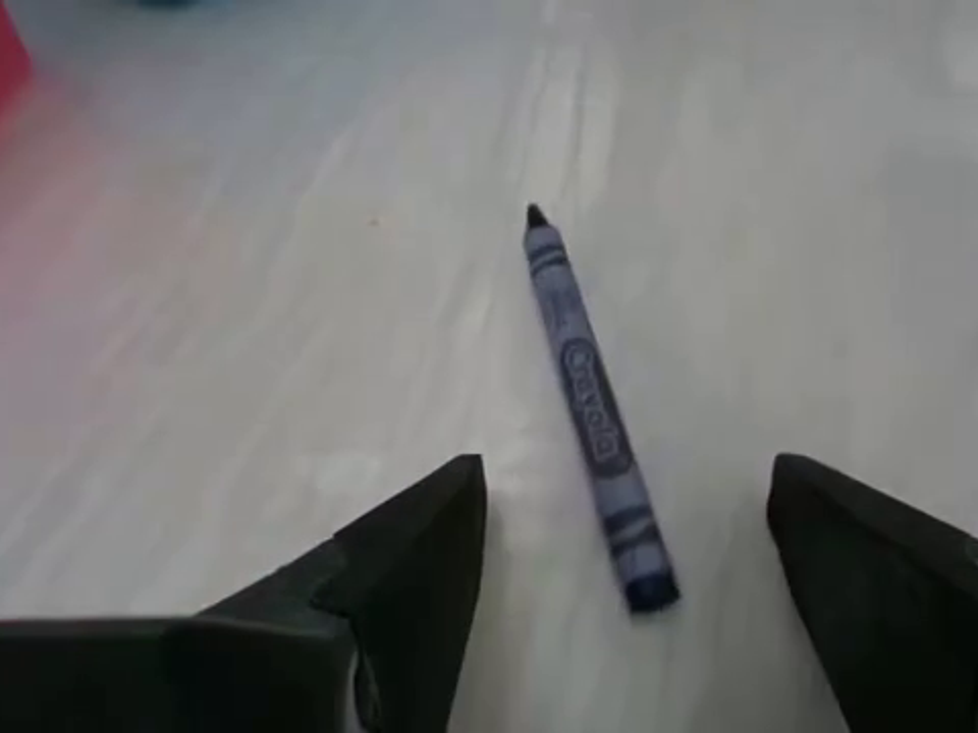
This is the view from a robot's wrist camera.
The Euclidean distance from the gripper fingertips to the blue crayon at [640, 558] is 0.5 inches.
